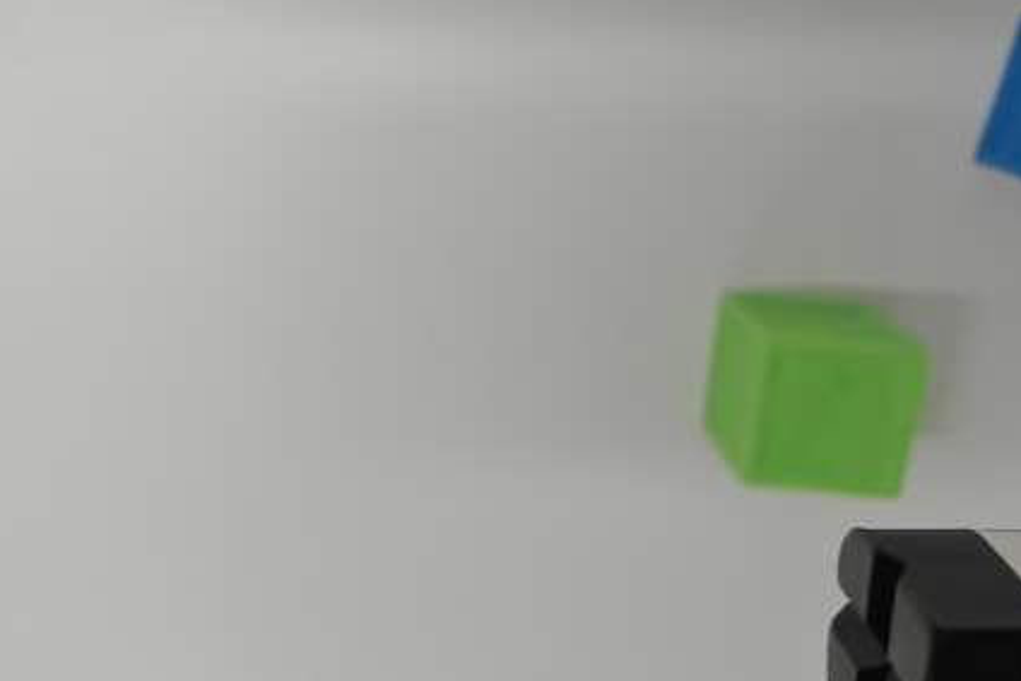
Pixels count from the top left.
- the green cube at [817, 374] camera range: 410mm
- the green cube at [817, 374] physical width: 71mm
